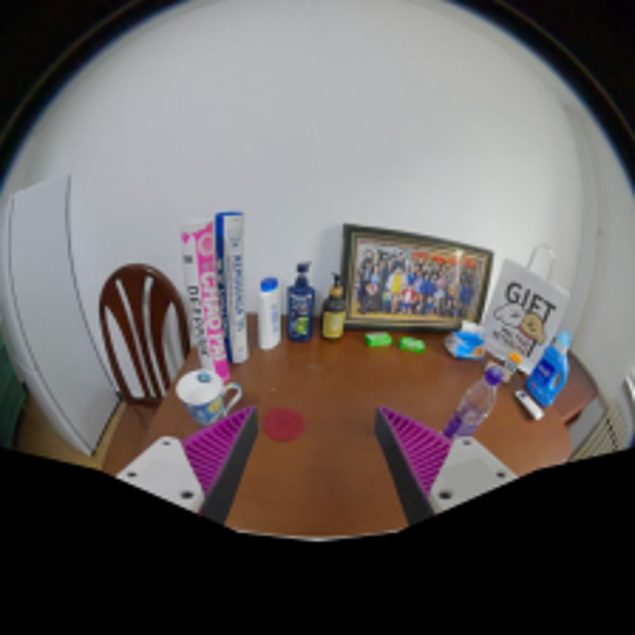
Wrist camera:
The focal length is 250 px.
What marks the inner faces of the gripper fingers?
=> They have purple parallel ridges.
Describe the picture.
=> A gripper with two fingers faces a brown wooden table holding bottles, tall tubes, a mug, a framed group photo and a paper bag against a white wall.
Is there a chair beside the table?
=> Yes, a dark wooden chair stands on the left.
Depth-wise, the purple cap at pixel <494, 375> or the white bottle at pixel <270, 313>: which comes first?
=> The purple cap.
